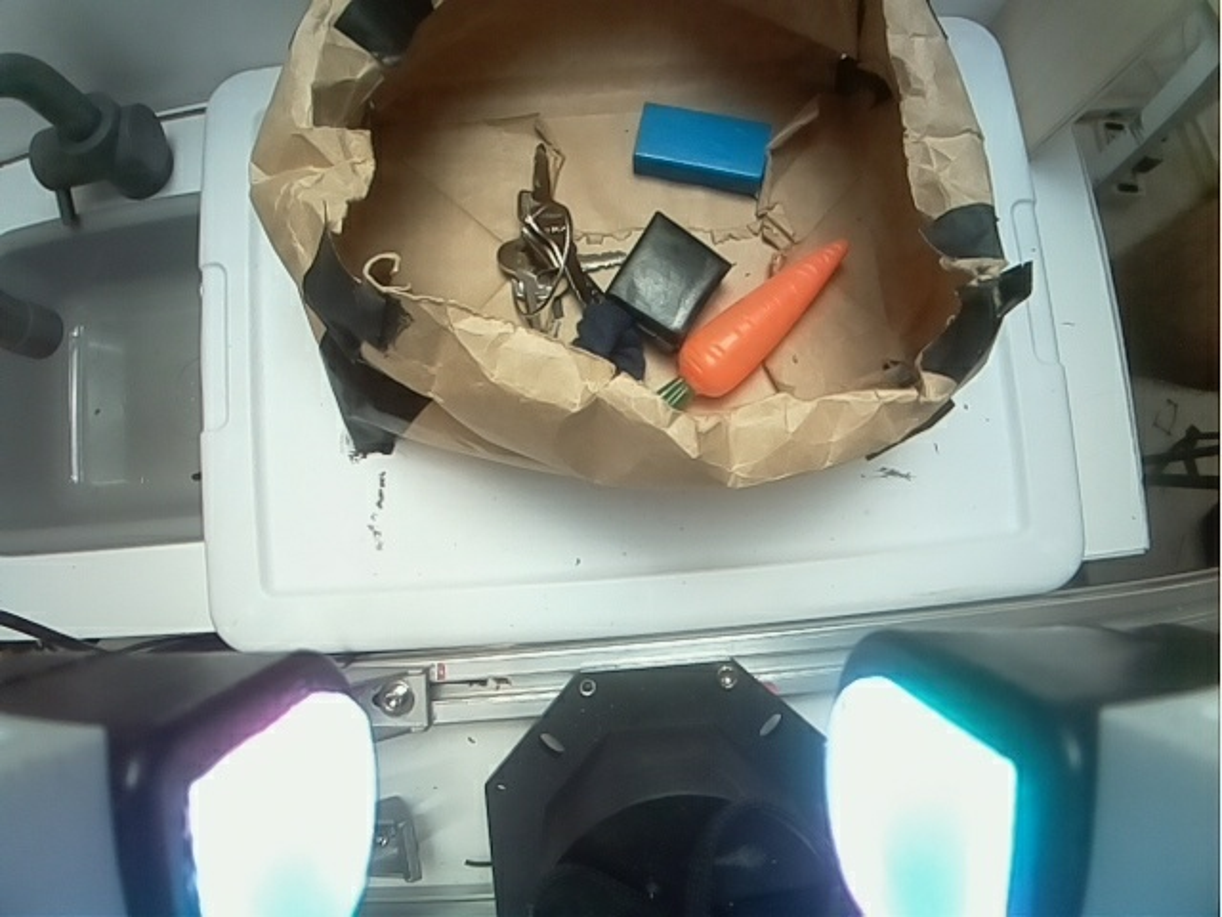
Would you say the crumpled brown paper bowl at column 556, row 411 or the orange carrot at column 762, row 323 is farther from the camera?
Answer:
the orange carrot
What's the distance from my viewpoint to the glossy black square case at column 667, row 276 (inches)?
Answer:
11.1 in
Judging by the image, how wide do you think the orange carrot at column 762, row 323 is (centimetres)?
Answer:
2.6 cm
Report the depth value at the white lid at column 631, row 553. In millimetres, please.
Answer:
299 mm
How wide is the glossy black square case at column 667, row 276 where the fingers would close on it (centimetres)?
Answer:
4.0 cm
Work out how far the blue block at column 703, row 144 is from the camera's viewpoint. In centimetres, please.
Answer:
29.2 cm
